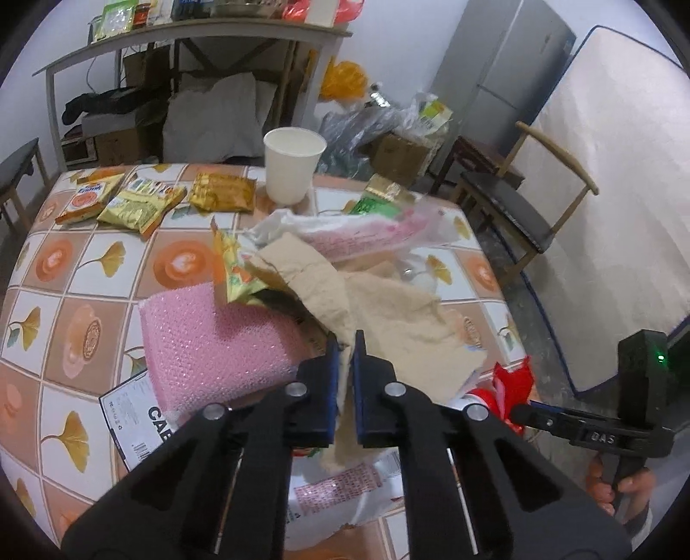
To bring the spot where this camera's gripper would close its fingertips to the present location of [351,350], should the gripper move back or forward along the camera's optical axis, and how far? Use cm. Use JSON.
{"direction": "back", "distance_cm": 1.9}

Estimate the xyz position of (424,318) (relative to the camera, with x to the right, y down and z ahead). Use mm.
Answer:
(53, 29, 174)

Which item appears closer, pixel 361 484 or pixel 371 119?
pixel 361 484

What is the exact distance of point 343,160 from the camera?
1069 mm

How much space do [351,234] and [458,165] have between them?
1.366 meters

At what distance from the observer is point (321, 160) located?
110.5 centimetres

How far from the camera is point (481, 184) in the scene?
81.4cm

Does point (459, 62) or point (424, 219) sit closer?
point (424, 219)

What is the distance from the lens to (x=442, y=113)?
4.521 ft

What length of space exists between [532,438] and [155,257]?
454mm

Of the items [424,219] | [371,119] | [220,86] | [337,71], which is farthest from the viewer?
[337,71]

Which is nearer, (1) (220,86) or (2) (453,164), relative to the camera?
(1) (220,86)

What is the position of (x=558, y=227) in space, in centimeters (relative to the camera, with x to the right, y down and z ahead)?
(87.7, -19.6, 82.4)

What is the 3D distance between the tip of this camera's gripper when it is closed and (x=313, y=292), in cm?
3.1

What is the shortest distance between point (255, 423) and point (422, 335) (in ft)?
0.414

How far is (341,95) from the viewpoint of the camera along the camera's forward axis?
4.334 ft

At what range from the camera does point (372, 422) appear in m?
0.069

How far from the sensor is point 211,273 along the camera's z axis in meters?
0.232

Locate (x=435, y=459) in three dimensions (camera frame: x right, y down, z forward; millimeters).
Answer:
(21, 44, 50)

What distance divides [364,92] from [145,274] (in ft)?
5.469

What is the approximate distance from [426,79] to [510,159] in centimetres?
122.4

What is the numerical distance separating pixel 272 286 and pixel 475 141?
4.754 feet

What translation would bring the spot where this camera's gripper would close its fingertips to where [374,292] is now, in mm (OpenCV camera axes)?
(19, -24, 41)

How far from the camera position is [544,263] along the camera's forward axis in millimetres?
1144

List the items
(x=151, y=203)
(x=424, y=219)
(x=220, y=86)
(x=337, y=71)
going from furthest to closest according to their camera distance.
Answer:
(x=337, y=71) > (x=220, y=86) > (x=151, y=203) > (x=424, y=219)

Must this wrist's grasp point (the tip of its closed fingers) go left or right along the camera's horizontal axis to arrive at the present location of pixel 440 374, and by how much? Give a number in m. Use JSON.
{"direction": "right", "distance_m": 0.057}

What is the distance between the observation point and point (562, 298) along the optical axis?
1.017m
